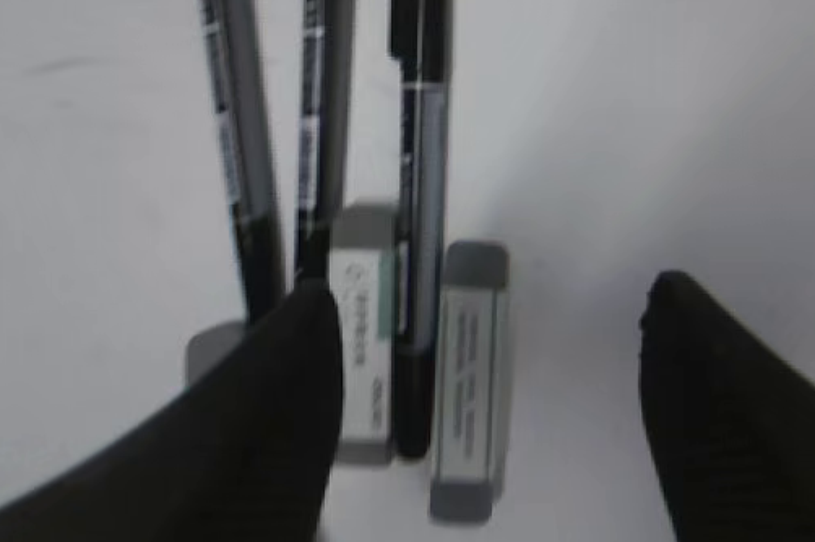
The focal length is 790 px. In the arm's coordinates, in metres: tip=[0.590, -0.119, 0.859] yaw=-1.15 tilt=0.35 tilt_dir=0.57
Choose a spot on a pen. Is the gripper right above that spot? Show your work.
Pen: at (418, 107)
Going straight down, the gripper lands at: (507, 253)
Error right in the image: about -0.021 m
Error up in the image: about 0.036 m
Image right, in the arm's axes = (cos(yaw), sin(yaw)) = (cos(-1.15), sin(-1.15)) = (0.408, -0.913)
Image up, in the arm's axes = (-sin(yaw), cos(yaw)) = (0.913, 0.408)
Move = error right * image right + error up * image up = -0.021 * (0.408, -0.913) + 0.036 * (0.913, 0.408) = (0.024, 0.034) m
Target = tip + move = (0.590, -0.119) + (0.024, 0.034) = (0.614, -0.085) m
Distance to move = sqrt(0.024^2 + 0.034^2) = 0.042 m
Lined up (within 0.02 m)? 0.042 >= 0.02, so no
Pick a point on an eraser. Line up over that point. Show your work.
Eraser: at (471, 375)
Going straight down, the gripper lands at: (507, 253)
Error right in the image: about -0.008 m
Error up in the image: about -0.027 m
Image right, in the arm's axes = (cos(yaw), sin(yaw)) = (cos(-1.15), sin(-1.15)) = (0.408, -0.913)
Image up, in the arm's axes = (-sin(yaw), cos(yaw)) = (0.913, 0.408)
Move = error right * image right + error up * image up = -0.008 * (0.408, -0.913) + (-0.027) * (0.913, 0.408) = (-0.028, -0.004) m
Target = tip + move = (0.590, -0.119) + (-0.028, -0.004) = (0.562, -0.123) m
Distance to move = sqrt((-0.028)^2 + (-0.004)^2) = 0.028 m
Lined up to begin with (within 0.02 m)? 0.028 >= 0.02, so no
